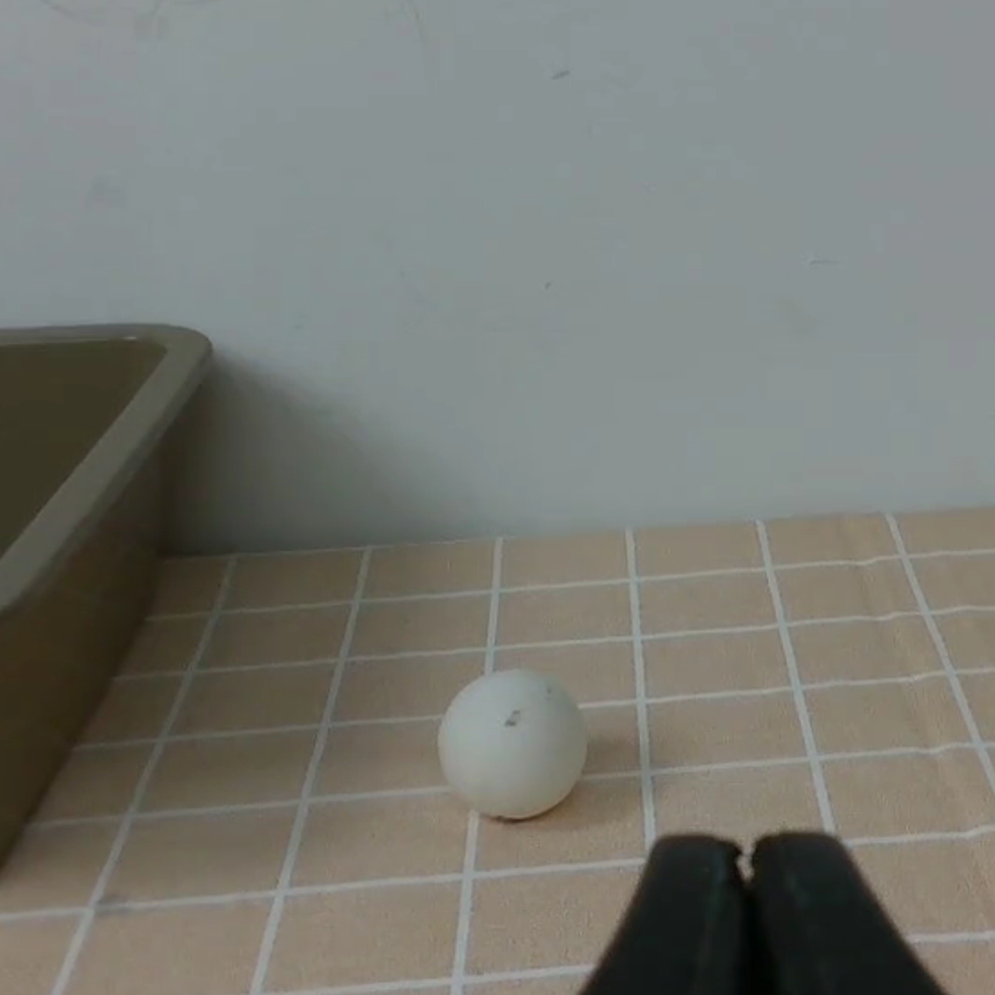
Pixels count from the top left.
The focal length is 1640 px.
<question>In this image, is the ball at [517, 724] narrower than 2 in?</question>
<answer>yes</answer>
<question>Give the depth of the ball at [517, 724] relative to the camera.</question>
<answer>16.7 in</answer>
